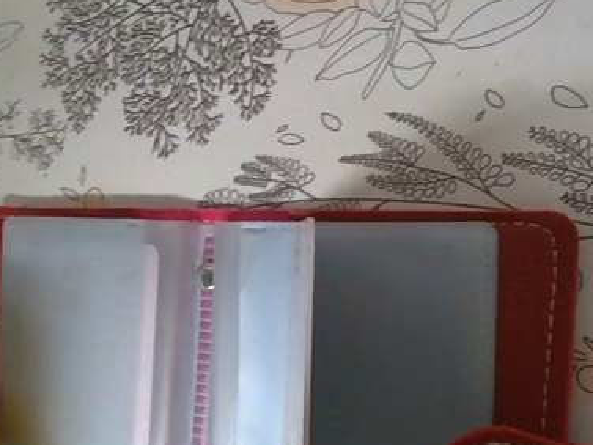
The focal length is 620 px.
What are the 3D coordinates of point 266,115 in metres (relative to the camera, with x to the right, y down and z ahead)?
(-0.007, -0.025, 0.144)

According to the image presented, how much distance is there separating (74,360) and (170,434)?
0.03 metres

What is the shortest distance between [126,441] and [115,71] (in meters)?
0.10

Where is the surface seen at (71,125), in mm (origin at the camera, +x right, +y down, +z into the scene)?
(-63, -27, 175)

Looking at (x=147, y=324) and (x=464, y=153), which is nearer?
(x=464, y=153)

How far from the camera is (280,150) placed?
14.2 cm

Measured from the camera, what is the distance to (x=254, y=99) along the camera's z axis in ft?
0.48

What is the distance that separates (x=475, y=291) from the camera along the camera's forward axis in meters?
0.11

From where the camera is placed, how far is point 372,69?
13.3 centimetres

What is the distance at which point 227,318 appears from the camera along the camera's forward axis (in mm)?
136

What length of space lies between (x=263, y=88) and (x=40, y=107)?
0.251 ft

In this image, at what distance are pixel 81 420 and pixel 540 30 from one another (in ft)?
0.44

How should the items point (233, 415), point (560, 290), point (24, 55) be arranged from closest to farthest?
1. point (560, 290)
2. point (233, 415)
3. point (24, 55)

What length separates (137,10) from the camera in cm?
16.7

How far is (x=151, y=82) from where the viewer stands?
16.2cm

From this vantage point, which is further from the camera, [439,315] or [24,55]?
[24,55]

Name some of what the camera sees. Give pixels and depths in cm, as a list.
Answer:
- card holder [535, 301]: 10.7 cm

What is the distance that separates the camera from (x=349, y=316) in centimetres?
12.1
